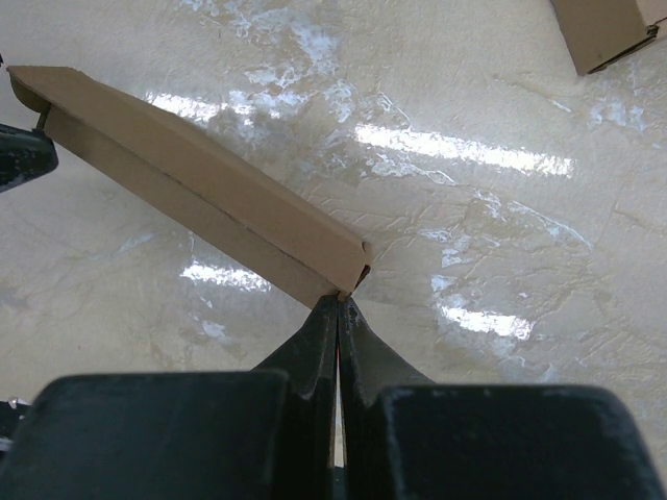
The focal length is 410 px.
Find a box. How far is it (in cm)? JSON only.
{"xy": [149, 150], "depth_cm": 14.5}
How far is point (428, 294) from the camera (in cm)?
23.1
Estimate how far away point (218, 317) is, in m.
0.242
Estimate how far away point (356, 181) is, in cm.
22.5
